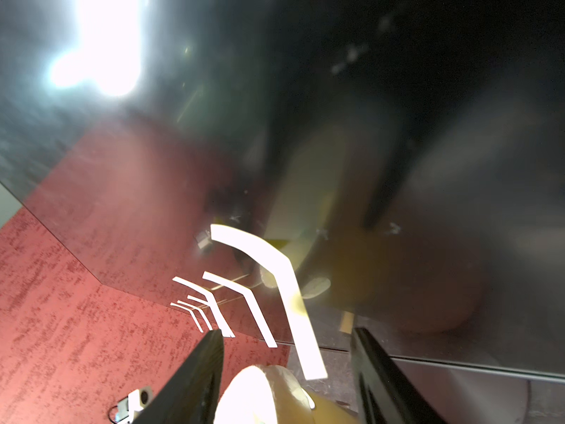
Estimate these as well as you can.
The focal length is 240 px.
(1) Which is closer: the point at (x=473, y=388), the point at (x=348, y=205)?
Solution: the point at (x=348, y=205)
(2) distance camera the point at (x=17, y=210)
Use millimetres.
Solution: 717mm
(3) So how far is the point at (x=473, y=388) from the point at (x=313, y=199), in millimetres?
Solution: 428mm
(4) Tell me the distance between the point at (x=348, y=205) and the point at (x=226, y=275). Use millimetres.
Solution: 119mm
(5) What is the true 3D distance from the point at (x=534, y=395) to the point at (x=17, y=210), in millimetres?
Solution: 1195mm
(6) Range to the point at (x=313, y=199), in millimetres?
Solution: 69mm
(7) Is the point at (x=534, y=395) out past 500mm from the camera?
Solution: no
